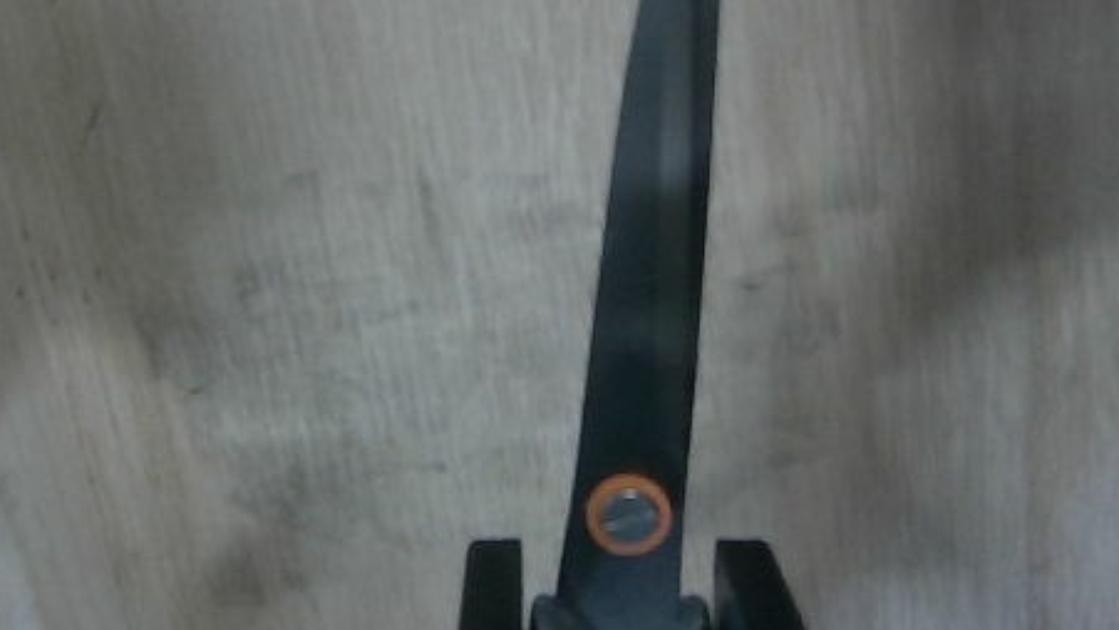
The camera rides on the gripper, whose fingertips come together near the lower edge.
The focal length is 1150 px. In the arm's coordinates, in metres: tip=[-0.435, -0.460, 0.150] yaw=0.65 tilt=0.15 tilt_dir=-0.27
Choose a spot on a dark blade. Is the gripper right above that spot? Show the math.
Dark blade: pixel (651, 271)
Where the gripper would land: (616, 611)
Gap right in the image ≈ 0.002 m
Gap up in the image ≈ 0.052 m
Image right, in the arm's axes = (cos(yaw), sin(yaw)) = (cos(0.65), sin(0.65)) = (0.796, 0.605)
Image up, in the arm's axes = (-sin(yaw), cos(yaw)) = (-0.605, 0.796)
Move = gap right × image right + gap up × image up = 0.002 × (0.796, 0.605) + 0.052 × (-0.605, 0.796) = (-0.030, 0.043) m
New position = tip + move = (-0.435, -0.460) + (-0.030, 0.043) = (-0.465, -0.417) m
Distance to move = √((-0.030)² + 0.043²) = 0.052 m
Lined up (within 0.02 m)? 0.052 ≥ 0.02, so no
